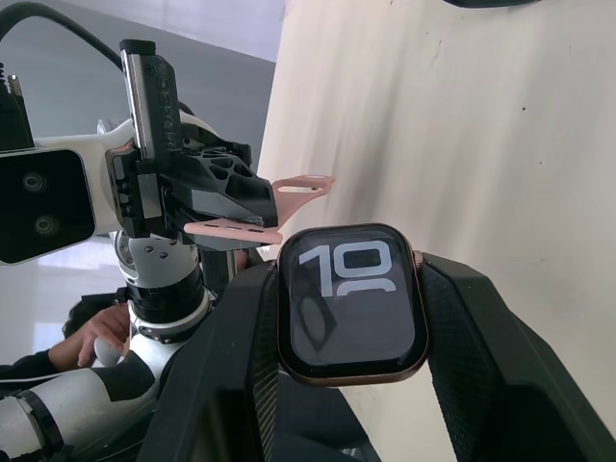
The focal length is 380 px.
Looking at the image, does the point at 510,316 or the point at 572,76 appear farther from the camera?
the point at 572,76

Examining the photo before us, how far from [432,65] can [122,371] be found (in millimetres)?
327

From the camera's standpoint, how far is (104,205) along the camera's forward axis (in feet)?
0.53

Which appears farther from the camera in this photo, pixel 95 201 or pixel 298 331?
pixel 95 201

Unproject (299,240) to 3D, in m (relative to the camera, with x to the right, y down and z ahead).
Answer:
(-0.002, 0.003, 0.101)

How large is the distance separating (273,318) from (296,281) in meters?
0.01

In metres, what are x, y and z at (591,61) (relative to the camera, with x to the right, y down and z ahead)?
(0.102, -0.060, 0.134)

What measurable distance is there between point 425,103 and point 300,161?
9.25 inches

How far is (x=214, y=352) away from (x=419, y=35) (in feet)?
0.81

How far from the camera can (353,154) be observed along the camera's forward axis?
0.31 metres

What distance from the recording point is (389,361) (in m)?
0.08

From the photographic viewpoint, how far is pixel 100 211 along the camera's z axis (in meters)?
0.16

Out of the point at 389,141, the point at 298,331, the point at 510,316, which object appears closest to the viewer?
the point at 510,316

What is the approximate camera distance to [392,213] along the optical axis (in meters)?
0.25

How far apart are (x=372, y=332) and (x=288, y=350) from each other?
2.0cm

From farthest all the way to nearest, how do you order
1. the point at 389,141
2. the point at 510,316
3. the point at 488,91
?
the point at 389,141 → the point at 488,91 → the point at 510,316

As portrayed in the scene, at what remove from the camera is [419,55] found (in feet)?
0.79

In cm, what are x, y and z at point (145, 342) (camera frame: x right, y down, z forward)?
(-13.9, 9.7, 32.4)

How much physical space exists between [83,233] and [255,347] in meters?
0.12

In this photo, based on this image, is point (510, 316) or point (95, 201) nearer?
point (510, 316)

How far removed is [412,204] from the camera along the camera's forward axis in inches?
8.95

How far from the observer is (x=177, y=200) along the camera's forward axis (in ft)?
0.50

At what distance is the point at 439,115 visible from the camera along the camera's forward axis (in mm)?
213
